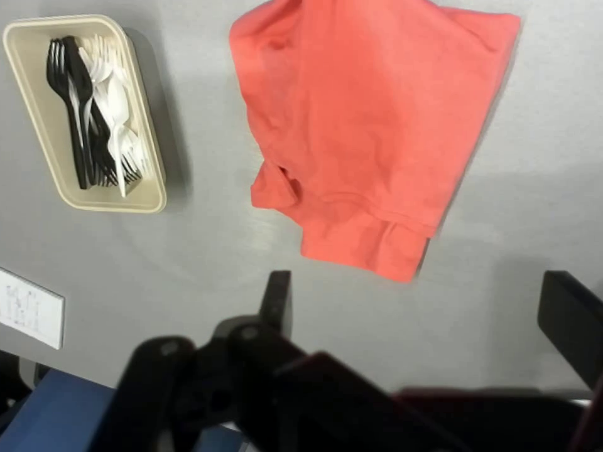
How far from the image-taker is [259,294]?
66.0cm

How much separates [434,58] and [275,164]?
20.8 cm

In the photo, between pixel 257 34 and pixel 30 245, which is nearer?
pixel 257 34

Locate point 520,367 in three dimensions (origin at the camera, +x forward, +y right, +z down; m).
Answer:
(0.576, 0.280, 0.181)

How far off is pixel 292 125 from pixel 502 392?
431mm

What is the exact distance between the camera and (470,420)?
0.089 metres

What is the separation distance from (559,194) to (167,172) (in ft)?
1.515

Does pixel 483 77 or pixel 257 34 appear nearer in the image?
pixel 483 77

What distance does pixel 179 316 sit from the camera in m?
0.735

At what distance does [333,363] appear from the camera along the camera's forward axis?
9.7 centimetres

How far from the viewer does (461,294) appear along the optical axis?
0.550 metres

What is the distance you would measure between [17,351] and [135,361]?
0.985 m

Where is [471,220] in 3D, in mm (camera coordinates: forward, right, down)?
(502, 188, -6)

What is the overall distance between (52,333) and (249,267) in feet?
1.493

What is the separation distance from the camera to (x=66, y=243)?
731mm

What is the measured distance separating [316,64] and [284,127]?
0.253 feet

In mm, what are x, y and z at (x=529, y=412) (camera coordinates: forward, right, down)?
(90, 46, 37)

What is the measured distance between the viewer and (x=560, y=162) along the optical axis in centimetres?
44.3

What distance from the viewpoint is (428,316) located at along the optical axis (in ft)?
1.904

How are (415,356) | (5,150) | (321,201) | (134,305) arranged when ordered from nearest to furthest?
1. (321,201)
2. (415,356)
3. (5,150)
4. (134,305)

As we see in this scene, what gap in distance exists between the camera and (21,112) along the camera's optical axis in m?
0.635

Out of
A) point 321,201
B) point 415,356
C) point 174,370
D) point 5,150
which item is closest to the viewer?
point 174,370

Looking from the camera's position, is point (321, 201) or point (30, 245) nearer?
point (321, 201)
